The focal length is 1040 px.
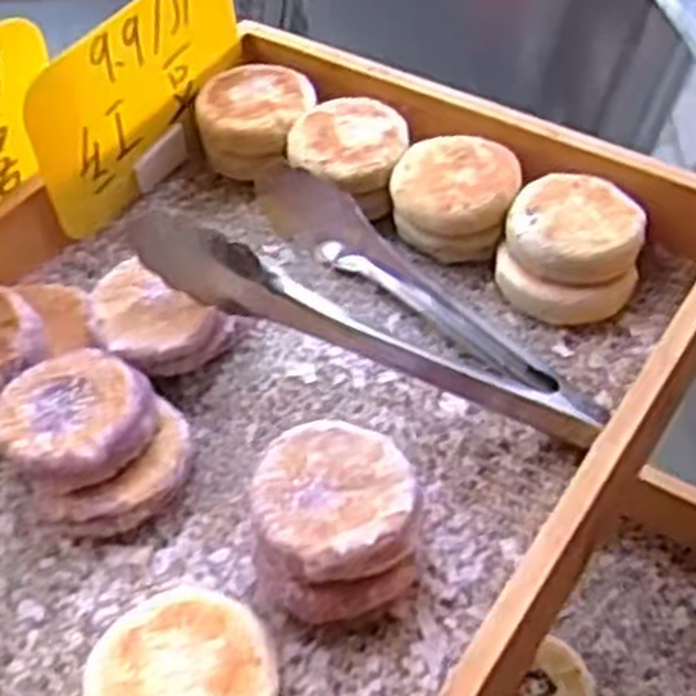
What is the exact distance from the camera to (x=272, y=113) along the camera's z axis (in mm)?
520

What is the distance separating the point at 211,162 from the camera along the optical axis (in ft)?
1.755

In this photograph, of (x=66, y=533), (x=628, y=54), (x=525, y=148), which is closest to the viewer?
(x=66, y=533)

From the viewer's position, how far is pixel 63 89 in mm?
463

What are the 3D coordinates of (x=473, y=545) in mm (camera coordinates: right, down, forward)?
(47, 72, 395)

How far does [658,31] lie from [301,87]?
1094mm

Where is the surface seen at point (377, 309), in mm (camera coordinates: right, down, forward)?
(14, -18, 477)

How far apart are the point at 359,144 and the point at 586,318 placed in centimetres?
13.7

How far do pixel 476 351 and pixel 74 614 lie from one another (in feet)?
0.633

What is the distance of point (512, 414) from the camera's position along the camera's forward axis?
431 millimetres

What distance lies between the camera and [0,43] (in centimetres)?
43.3

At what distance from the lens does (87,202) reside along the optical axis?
50.3 centimetres

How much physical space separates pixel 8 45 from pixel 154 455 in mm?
187

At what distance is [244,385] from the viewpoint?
452 millimetres

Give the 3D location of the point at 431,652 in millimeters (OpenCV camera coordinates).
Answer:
(28, 103, 366)

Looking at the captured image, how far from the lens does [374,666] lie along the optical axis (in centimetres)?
36.7

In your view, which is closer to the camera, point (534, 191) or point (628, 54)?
point (534, 191)

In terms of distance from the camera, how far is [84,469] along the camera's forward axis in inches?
15.38

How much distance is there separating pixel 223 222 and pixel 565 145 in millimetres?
172

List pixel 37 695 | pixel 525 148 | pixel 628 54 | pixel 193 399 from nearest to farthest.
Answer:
pixel 37 695 → pixel 193 399 → pixel 525 148 → pixel 628 54

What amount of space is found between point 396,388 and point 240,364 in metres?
0.070

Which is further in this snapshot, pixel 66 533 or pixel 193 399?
pixel 193 399
